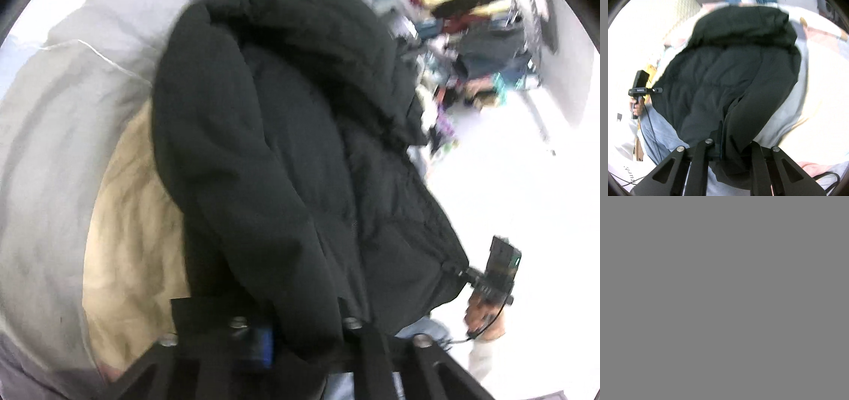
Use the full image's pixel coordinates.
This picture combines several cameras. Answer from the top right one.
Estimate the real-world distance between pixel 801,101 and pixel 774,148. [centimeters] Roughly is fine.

18 cm

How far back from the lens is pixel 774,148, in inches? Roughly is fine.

3 in

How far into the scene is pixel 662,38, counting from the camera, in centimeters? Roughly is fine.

69 cm

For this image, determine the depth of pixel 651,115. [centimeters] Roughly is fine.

32 cm

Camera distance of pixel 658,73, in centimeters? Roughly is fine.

65 cm

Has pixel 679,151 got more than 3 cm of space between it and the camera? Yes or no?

yes

